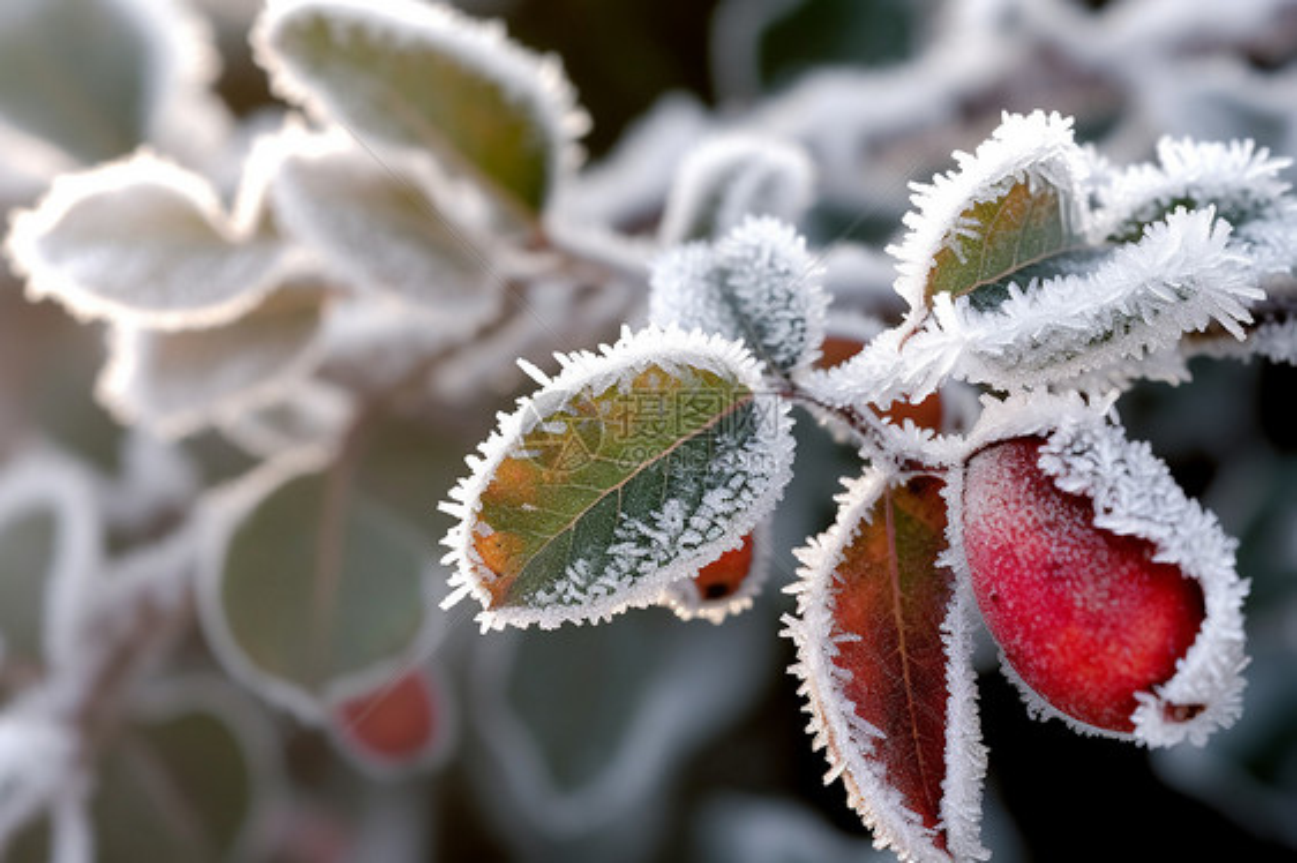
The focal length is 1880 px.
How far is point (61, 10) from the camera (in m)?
0.20
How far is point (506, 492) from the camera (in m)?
0.11
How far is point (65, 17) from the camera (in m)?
0.20
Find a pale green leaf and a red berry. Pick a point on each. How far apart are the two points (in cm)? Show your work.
Pale green leaf: pixel (315, 584), depth ≈ 19.3 cm
Red berry: pixel (1071, 591), depth ≈ 11.4 cm
Gap across the image ≈ 6.0 cm
Depth gap = 19.3 - 11.4 = 7.9 cm
Total distance = sqrt(gap across the image^2 + depth gap^2) = sqrt(6.0^2 + 7.9^2) = 9.9 cm
